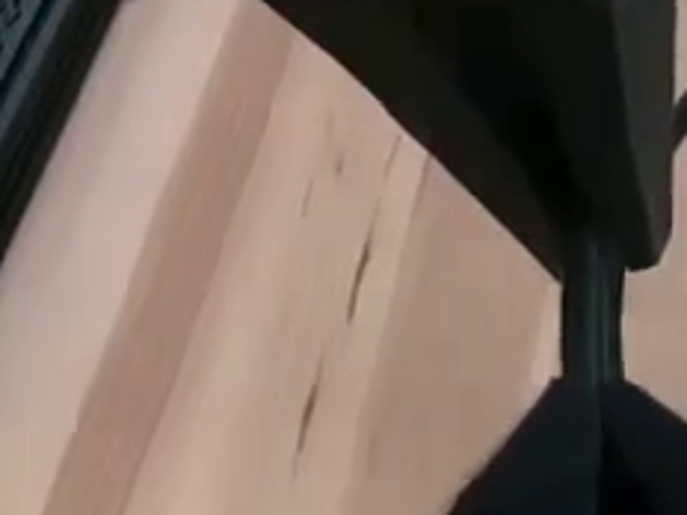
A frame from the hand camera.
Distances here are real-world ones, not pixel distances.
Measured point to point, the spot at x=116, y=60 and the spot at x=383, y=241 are 14.0 cm apart.
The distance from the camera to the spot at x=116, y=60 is 36.2 cm.
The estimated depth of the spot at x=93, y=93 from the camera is 35.8 cm.
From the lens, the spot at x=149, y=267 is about 30.8 cm away.
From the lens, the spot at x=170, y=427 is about 27.7 cm away.
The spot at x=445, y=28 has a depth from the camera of 10.9 cm.
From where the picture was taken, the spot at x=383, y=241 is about 27.8 cm away.
